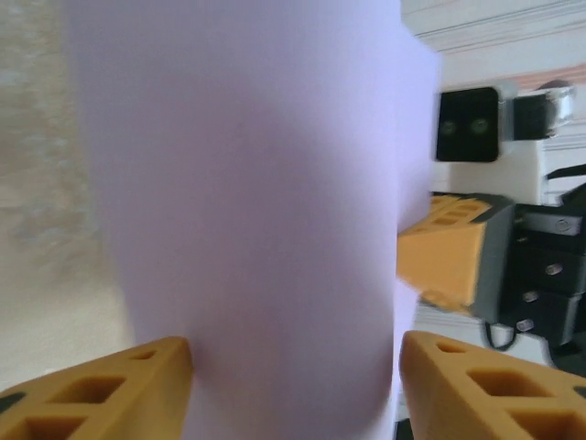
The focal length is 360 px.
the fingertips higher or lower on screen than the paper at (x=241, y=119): lower
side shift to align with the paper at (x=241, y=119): 1.2 centimeters to the left
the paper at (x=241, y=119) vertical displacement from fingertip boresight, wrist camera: 5.7 centimeters up
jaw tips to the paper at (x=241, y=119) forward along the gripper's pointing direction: 1.2 centimeters
